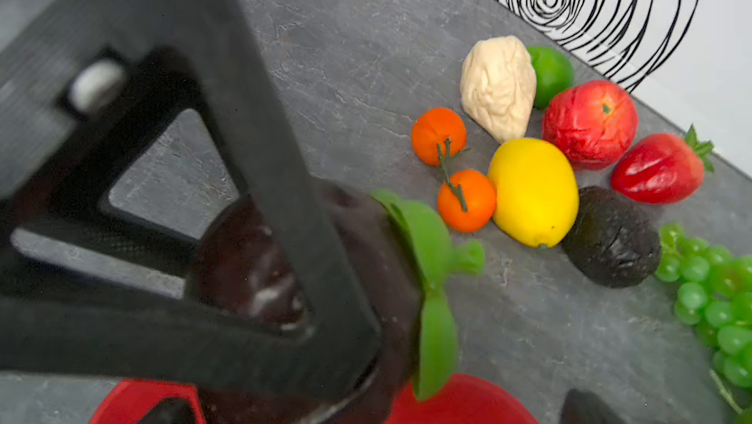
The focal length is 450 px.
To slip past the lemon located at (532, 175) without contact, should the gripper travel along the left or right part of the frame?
Left

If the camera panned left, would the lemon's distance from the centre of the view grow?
Yes

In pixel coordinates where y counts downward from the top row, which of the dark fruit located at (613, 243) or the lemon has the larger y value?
The dark fruit

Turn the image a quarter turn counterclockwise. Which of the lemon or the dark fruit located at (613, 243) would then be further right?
The dark fruit

